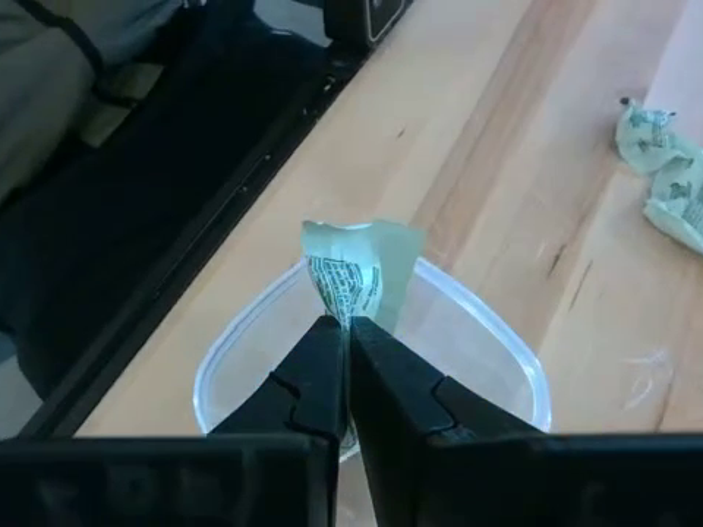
the spot at (346, 50) to the spot at (37, 416) straight line (cm): 23.4
farther-by the spot at (117, 265) vs the spot at (37, 416) (cm): 23.0
farther of the spot at (293, 338) and the spot at (476, 205): spot at (476, 205)
estimated depth of the spot at (346, 50) (cm): 26.4
